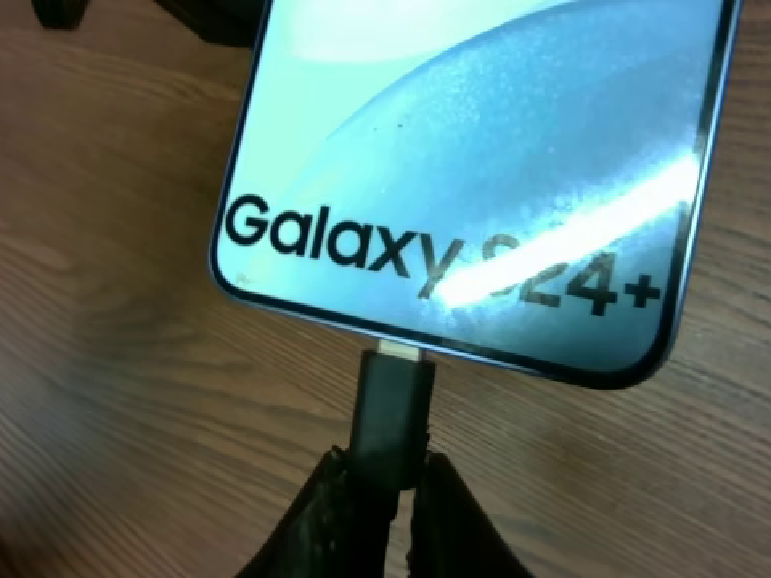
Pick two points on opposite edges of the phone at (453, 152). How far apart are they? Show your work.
Actual size ~ 7.5 cm
Edges: (242, 111), (700, 200)
Size in pixels = sqrt((700 - 242)**2 + (200 - 111)**2) = 467 px
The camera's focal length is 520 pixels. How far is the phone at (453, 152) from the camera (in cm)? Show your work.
Depth = focal length * actual size / size in pixels = 520 * 7.5 / 467 = 8.4 cm
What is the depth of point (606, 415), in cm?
23.3
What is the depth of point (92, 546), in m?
0.323
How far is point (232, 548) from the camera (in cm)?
28.6
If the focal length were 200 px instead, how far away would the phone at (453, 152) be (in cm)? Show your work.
Depth = focal length * actual size / size in pixels = 200 * 7.5 / 467 = 3.2 cm
